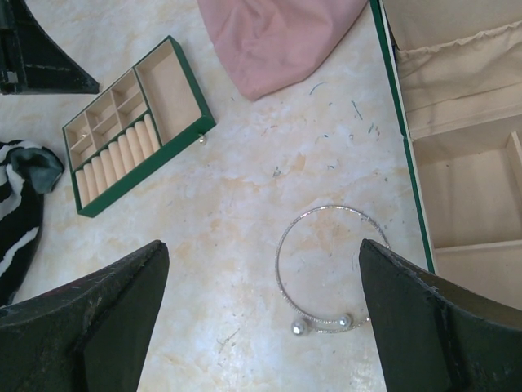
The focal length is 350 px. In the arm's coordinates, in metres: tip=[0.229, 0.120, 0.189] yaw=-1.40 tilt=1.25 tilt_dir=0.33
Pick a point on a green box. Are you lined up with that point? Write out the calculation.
Green box: pixel (481, 180)
Where the gripper would land if lowered straight down: (357, 286)
Gap right in the image ≈ 0.107 m
Gap up in the image ≈ 0.077 m
Image right, in the arm's axes = (cos(yaw), sin(yaw)) = (cos(-1.40), sin(-1.40)) = (0.170, -0.985)
Image up, in the arm's axes = (-sin(yaw), cos(yaw)) = (0.985, 0.170)
Move = gap right × image right + gap up × image up = 0.107 × (0.170, -0.985) + 0.077 × (0.985, 0.170) = (0.094, -0.092) m
Target = tip + move = (0.229, 0.120) + (0.094, -0.092) = (0.323, 0.028) m
Length of the move = √(0.094² + (-0.092)²) = 0.132 m
Lined up (within 0.02 m)? 0.132 ≥ 0.02, so no
